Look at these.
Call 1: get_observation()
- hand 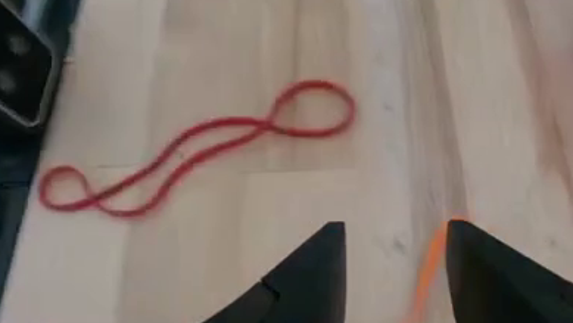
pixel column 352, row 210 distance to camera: 7.8 in
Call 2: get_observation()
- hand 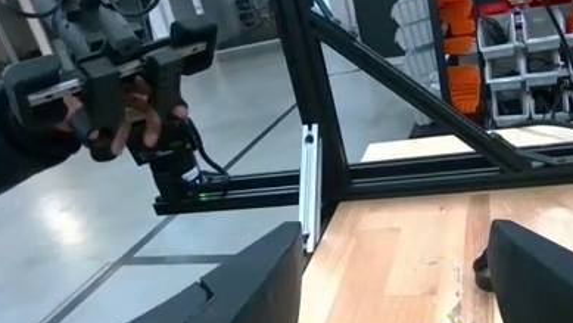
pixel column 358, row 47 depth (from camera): 20.5 in
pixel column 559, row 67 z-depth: 72.8 in
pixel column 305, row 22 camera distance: 20.6 in
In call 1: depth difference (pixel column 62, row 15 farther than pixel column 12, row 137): 1.6 in
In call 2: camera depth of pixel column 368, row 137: 117.9 in
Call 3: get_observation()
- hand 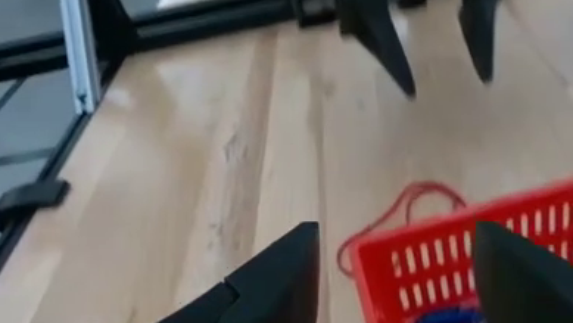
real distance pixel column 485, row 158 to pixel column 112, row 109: 14.1 in
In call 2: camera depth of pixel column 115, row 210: 125.5 in
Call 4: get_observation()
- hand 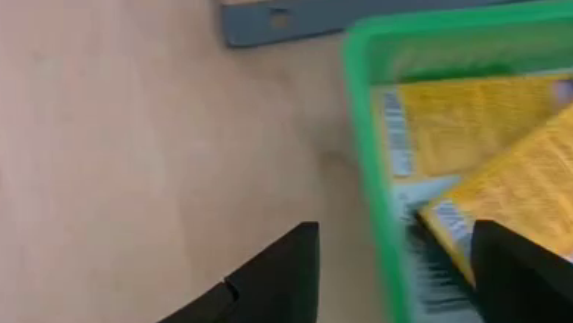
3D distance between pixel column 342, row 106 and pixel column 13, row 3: 4.2 in
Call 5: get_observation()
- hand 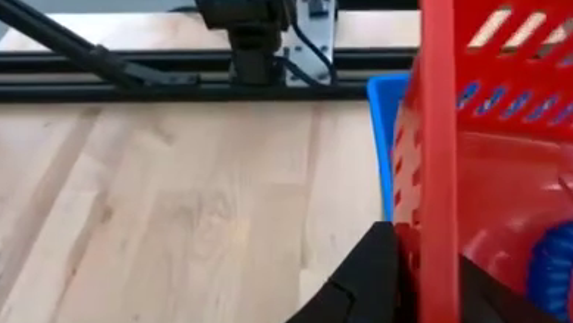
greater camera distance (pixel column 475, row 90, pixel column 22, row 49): Pixel column 22, row 49
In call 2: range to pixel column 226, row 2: 207.0 in
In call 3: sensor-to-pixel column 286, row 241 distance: 3.7 in
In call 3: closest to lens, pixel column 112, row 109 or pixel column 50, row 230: Pixel column 50, row 230
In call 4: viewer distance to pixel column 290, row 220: 6.2 in
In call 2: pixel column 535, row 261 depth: 3.1 in
